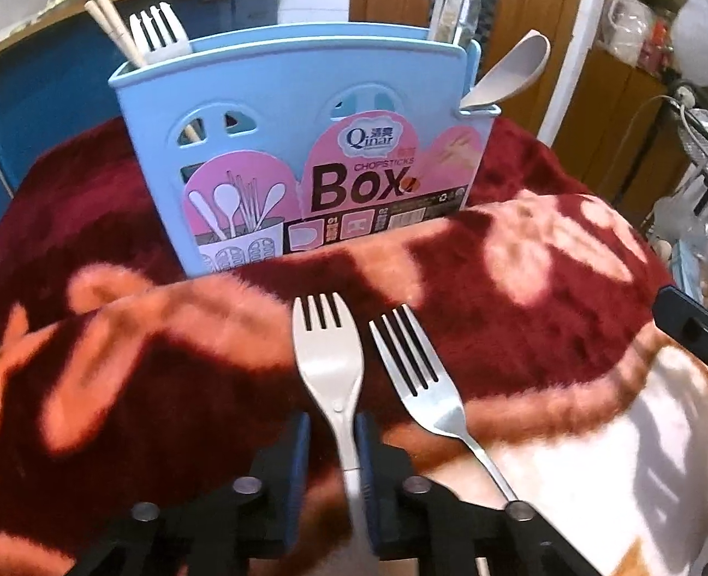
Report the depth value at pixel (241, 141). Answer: roughly 11.9 cm
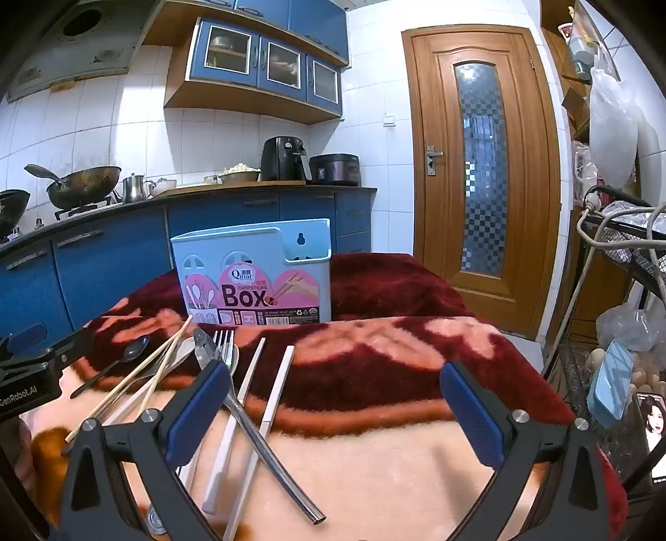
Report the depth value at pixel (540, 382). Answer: roughly 15.0 cm
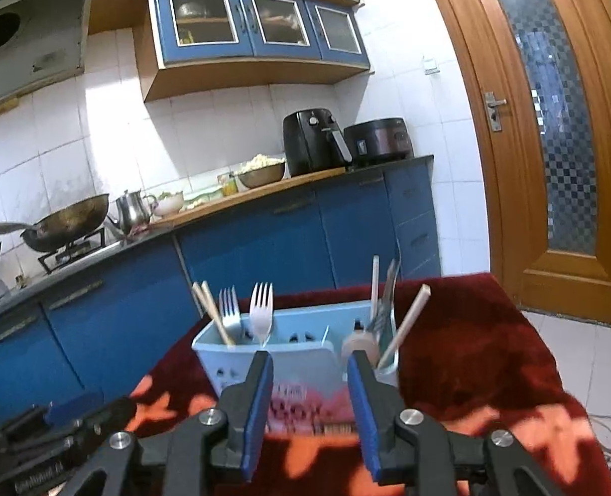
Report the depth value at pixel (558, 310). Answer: roughly 106.8 cm
